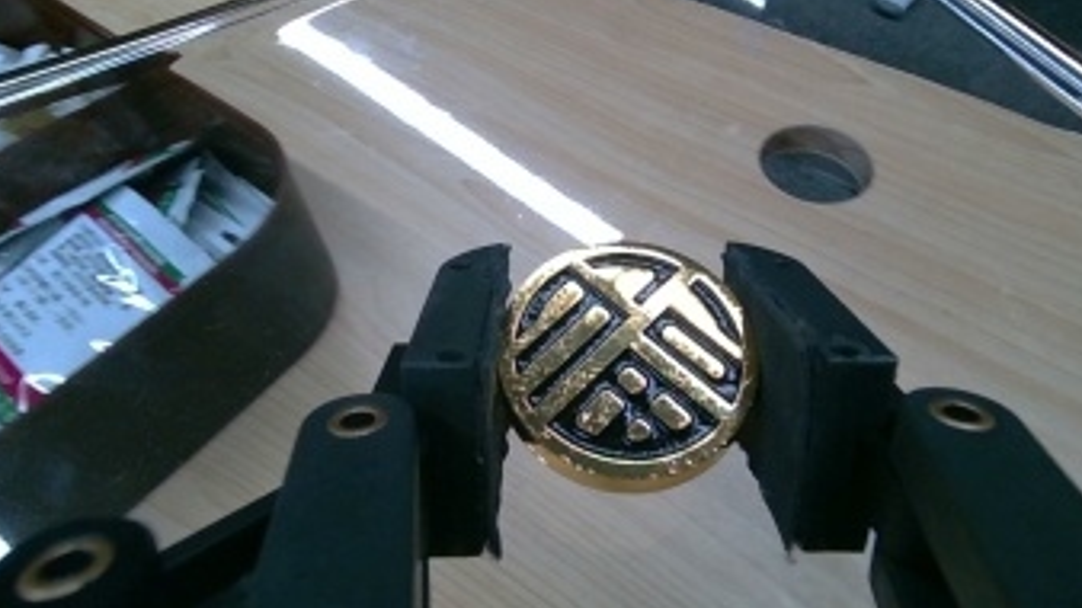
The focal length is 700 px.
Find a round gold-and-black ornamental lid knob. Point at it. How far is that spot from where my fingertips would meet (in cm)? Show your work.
Where the fingertips would meet: at (611, 290), depth ≈ 11.2 cm
Round gold-and-black ornamental lid knob: at (625, 353), depth ≈ 8.6 cm
Forward = object depth - fingertip depth = 8.6 - 11.2 = -2.6 cm
Right of the fingertips ≈ 0.0 cm
Down from the fingertips ≈ 0.6 cm
Distance = √(forward² + right² + down²) = √((-2.6)² + 0.0² + 0.6²) = 2.7 cm
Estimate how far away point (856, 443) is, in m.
0.072
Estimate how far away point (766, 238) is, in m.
0.286
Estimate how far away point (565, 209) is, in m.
0.300
